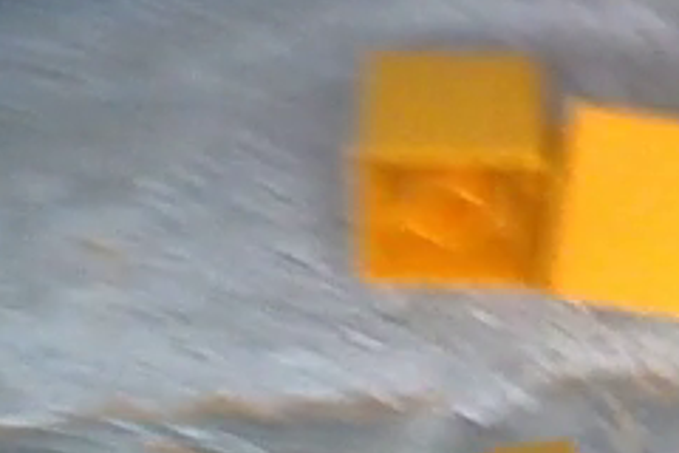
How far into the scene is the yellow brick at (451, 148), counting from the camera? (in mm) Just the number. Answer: 183
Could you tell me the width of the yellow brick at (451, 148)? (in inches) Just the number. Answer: 1.3
